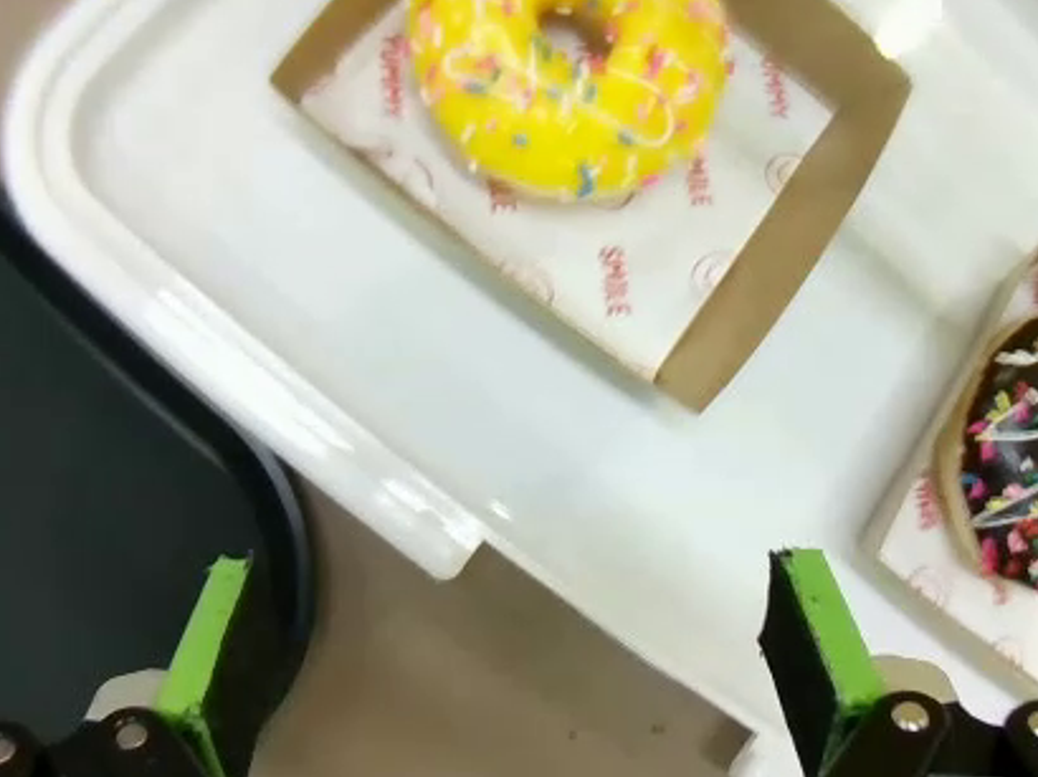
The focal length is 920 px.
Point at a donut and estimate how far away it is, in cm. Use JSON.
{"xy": [558, 125], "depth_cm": 23.1}
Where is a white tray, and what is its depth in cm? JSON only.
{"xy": [163, 170], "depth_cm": 23.6}
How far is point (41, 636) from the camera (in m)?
0.212
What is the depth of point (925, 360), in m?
0.284
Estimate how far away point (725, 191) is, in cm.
27.3
